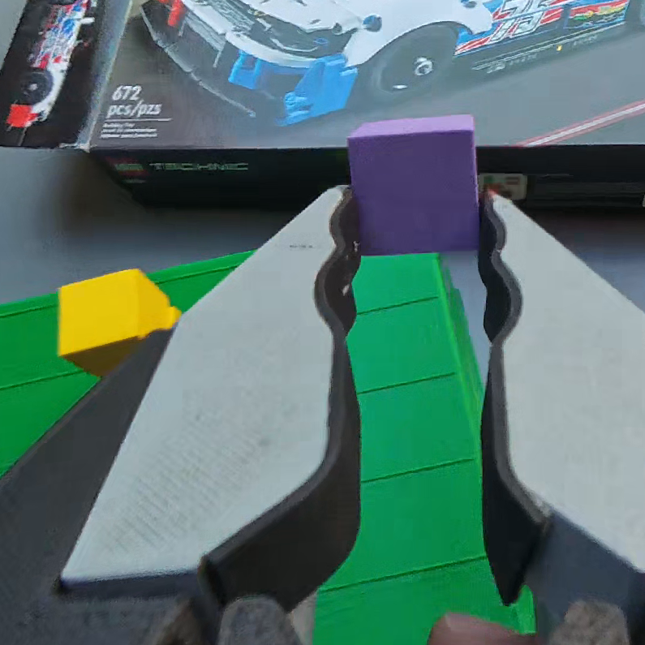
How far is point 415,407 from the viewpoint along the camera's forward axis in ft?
0.86

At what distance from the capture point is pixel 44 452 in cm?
8.3

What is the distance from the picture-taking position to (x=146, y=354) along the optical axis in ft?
0.31

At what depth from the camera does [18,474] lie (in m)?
0.08

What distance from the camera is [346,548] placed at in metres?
0.08

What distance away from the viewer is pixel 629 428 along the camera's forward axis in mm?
76

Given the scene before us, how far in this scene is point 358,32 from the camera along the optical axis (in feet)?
1.24

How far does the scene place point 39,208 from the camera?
0.47 meters

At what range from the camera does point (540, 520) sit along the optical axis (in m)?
0.07
